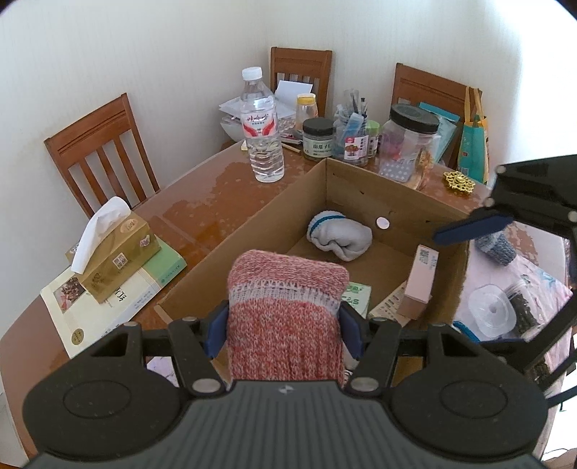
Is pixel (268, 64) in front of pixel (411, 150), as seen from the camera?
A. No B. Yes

A

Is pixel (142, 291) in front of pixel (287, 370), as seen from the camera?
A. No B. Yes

A

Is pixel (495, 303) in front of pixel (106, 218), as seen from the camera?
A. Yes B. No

A

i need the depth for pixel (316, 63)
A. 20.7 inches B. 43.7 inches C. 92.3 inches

B

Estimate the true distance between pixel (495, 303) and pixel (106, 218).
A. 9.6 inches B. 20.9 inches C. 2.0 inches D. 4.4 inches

B

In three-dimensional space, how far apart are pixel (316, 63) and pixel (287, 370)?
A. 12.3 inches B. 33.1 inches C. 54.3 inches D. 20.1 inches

C

